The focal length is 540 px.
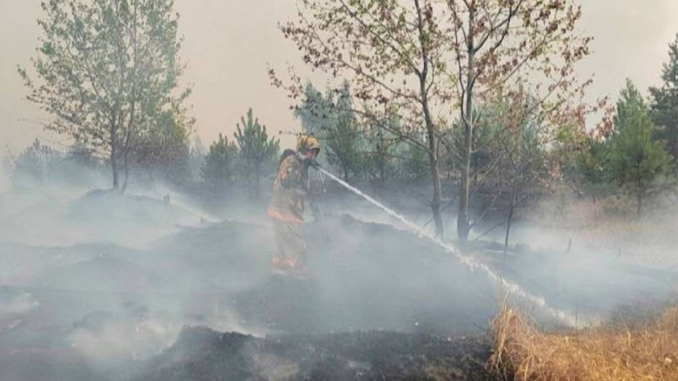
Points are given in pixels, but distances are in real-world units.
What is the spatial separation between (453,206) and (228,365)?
2390 centimetres

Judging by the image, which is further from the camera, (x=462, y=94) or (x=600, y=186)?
(x=600, y=186)

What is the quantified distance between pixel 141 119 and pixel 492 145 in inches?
620

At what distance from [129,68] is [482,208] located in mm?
17683

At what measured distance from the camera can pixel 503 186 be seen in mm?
20109

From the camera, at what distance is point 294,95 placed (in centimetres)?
1074

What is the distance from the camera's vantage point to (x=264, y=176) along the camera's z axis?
34.1m

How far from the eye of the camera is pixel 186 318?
766 centimetres

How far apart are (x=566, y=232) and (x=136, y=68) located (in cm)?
1837

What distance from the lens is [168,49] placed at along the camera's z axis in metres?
21.4

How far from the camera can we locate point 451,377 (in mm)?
4721

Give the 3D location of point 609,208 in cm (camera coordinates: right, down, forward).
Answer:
(1174, 78, 2339)

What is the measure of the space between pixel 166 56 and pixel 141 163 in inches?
413

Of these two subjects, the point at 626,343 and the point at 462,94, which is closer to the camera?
the point at 626,343

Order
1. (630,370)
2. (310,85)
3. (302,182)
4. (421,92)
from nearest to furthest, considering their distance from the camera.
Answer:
(630,370) → (302,182) → (421,92) → (310,85)

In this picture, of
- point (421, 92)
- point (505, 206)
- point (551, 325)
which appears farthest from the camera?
point (505, 206)

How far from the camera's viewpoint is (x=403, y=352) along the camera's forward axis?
5233 mm

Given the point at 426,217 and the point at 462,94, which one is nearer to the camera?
the point at 462,94

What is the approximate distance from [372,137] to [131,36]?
1360 centimetres

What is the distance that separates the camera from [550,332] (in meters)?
6.08

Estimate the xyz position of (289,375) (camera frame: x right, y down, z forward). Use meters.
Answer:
(-0.42, 1.59, 4.63)

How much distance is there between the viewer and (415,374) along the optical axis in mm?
4729

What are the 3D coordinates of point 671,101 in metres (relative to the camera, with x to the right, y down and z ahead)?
(17.41, -4.69, 28.27)
